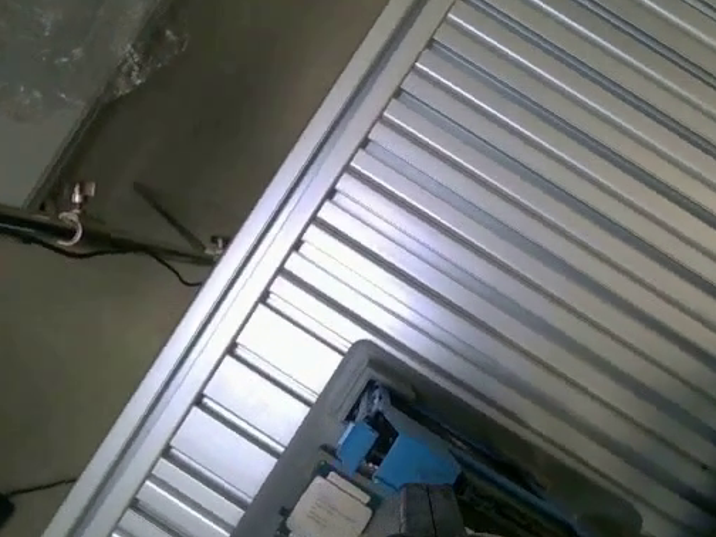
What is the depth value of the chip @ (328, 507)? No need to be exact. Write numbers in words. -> thirty-three centimetres
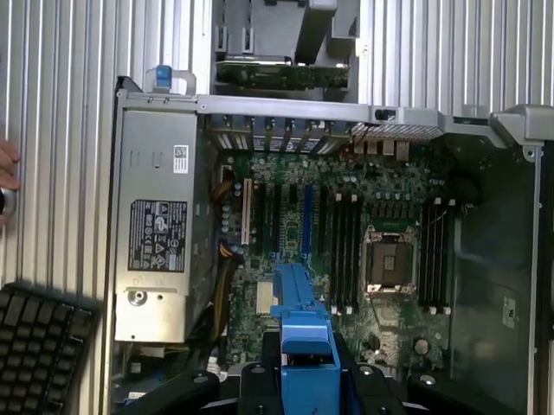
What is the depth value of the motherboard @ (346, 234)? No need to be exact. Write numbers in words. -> forty-six centimetres
